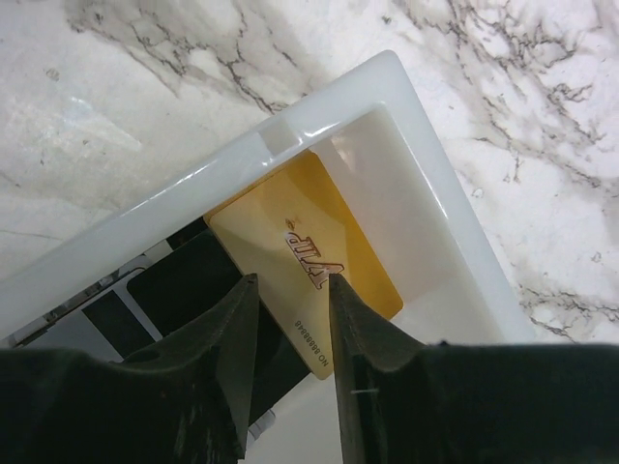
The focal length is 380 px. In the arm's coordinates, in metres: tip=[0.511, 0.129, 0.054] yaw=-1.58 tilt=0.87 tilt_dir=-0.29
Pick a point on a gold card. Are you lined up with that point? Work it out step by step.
Gold card: pixel (288, 229)
Spot straight below the gripper: (288, 278)
Offset right in the picture ≈ 0.001 m
Offset up in the picture ≈ 0.021 m
Picture right, in the arm's axes = (cos(yaw), sin(yaw)) = (cos(-1.58), sin(-1.58)) = (-0.009, -1.000)
Picture up, in the arm's axes = (-sin(yaw), cos(yaw)) = (1.000, -0.009)
Move = offset right · picture right + offset up · picture up = 0.001 · (-0.009, -1.000) + 0.021 · (1.000, -0.009) = (0.021, -0.001) m
Target = tip + move = (0.511, 0.129) + (0.021, -0.001) = (0.532, 0.128) m
Length of the move = √(0.021² + (-0.001)²) = 0.021 m
Lined up (within 0.02 m)? 0.021 ≥ 0.02, so no
